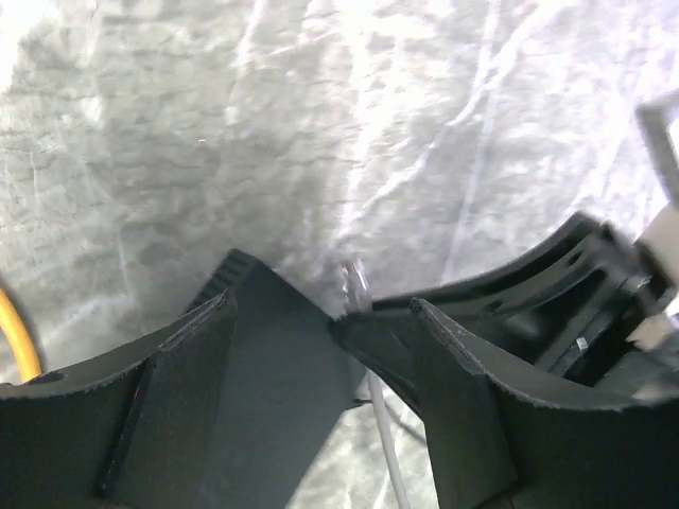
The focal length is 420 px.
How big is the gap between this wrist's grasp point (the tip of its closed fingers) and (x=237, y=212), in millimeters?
70

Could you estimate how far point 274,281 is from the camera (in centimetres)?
18.2

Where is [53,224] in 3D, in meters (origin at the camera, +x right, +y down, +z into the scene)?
(-0.103, -0.012, 0.149)

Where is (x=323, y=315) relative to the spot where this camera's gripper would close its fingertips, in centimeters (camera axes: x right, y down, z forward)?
(-0.1, 1.1, 5.2)

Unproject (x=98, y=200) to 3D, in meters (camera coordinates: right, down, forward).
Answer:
(-0.091, -0.021, 0.157)

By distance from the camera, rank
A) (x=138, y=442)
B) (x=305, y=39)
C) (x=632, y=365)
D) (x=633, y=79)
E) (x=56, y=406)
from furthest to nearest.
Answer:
(x=633, y=79) → (x=305, y=39) → (x=632, y=365) → (x=138, y=442) → (x=56, y=406)

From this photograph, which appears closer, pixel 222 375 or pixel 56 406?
pixel 56 406

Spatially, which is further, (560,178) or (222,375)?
(560,178)

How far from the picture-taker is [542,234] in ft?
1.228

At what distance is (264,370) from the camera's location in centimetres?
18.6

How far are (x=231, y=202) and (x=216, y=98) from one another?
45 millimetres

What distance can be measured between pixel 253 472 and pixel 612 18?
475mm

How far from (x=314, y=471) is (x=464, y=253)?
179 millimetres

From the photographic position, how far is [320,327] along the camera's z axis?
20.2cm

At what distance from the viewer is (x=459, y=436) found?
9.1 cm

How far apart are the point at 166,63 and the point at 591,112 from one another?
15.30 inches

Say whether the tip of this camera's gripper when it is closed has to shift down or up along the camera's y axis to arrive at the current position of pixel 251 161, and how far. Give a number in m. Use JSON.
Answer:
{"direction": "up", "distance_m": 0.062}

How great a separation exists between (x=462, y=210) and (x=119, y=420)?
262 mm

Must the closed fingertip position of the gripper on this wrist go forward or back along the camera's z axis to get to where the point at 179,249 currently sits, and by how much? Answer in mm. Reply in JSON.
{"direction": "forward", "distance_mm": 30}

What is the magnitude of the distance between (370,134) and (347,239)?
0.060 m

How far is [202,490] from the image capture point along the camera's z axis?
0.177 m

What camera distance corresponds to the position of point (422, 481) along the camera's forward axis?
0.329 metres

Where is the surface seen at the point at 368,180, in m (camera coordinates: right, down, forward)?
(0.017, -0.043, 0.236)

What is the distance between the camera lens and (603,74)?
390 mm

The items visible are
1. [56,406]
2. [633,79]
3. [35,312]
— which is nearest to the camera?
[56,406]

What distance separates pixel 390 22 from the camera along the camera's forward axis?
0.740ft

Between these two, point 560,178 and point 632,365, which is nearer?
point 632,365
